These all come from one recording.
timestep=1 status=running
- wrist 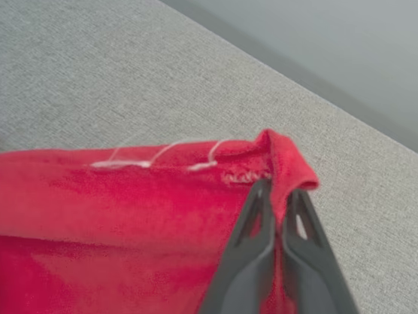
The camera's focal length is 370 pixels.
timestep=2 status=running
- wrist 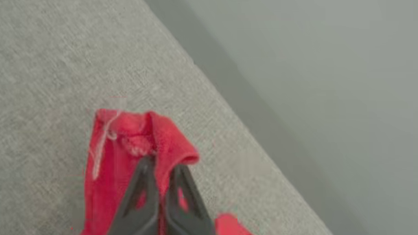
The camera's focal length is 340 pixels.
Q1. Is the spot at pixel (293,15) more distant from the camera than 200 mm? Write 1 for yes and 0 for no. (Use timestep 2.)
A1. 1

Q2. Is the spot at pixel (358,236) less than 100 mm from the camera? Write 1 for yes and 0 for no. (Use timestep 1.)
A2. 0

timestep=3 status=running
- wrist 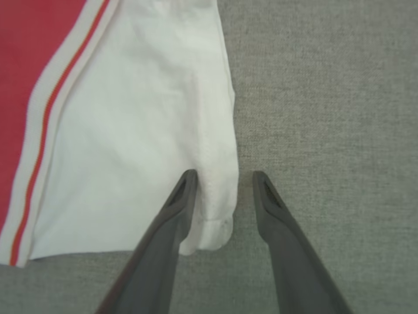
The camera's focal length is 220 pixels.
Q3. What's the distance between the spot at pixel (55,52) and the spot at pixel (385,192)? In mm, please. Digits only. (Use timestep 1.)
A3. 276

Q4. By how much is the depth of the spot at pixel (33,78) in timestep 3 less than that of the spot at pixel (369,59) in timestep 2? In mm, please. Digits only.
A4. 221

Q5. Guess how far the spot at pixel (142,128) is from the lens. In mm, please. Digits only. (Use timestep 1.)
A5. 271

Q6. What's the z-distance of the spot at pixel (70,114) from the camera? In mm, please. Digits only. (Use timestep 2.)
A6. 168

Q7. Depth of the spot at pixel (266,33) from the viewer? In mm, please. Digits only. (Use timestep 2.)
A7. 394

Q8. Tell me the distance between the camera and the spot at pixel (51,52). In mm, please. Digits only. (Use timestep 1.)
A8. 295

